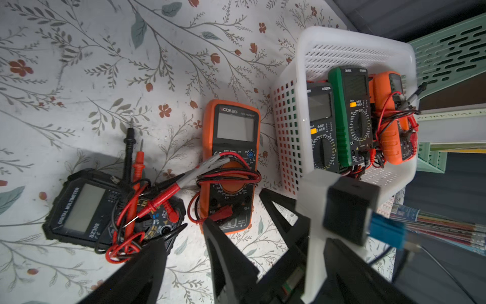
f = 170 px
In the left-right direction, the black multimeter is displaced from the claw by 0.157 m left.
The fingertips would draw even with the black multimeter after a forward move of 0.060 m.
